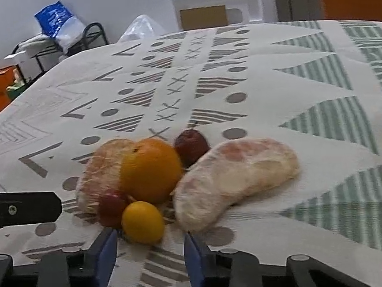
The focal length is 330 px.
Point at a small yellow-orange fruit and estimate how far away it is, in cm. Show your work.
Pixel: (142, 221)
Edges: (121, 219), (164, 226)
Size in pixels = sqrt((164 - 121)**2 + (226 - 219)**2) = 44 px
Actual size ~ 2.6 cm
Depth = focal length * actual size / size in pixels = 330 * 2.6 / 44 = 19.5 cm
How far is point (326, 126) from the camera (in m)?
0.219
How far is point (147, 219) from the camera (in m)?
0.188
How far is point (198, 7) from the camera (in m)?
1.534
